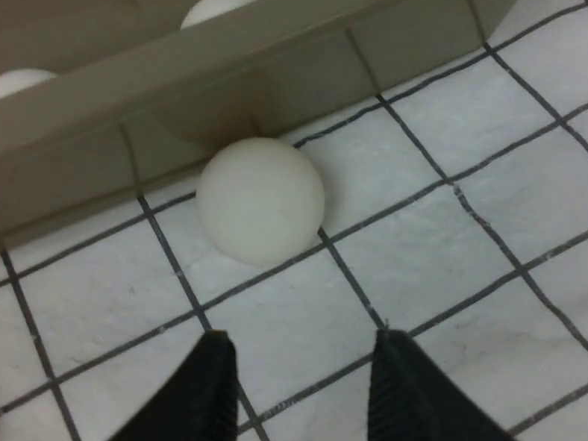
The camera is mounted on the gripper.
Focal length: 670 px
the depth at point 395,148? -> approx. 235 millimetres
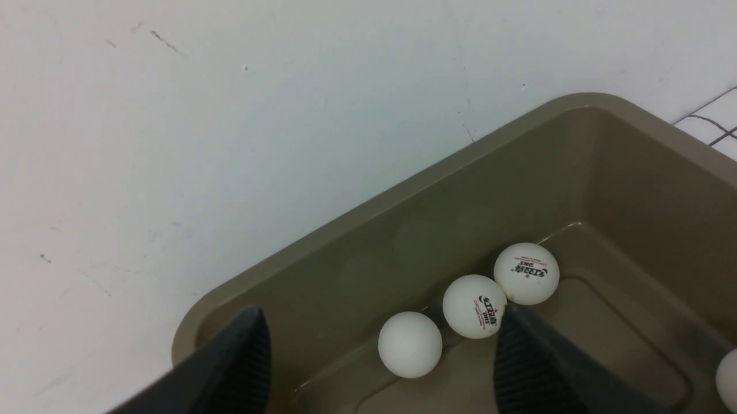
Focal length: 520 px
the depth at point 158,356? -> approx. 309 millimetres
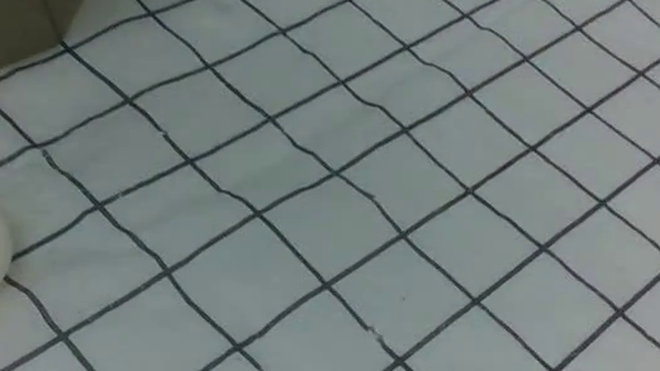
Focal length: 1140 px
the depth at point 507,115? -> approx. 537 millimetres
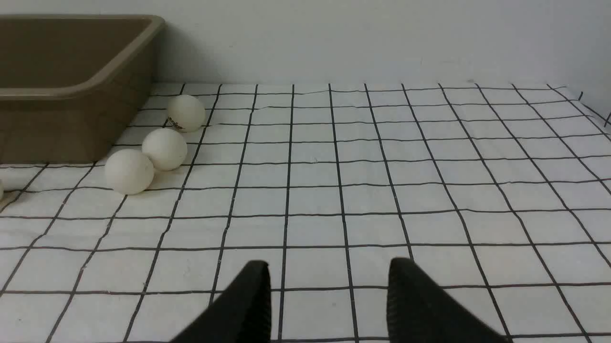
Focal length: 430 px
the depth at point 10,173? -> approx. 424 millimetres
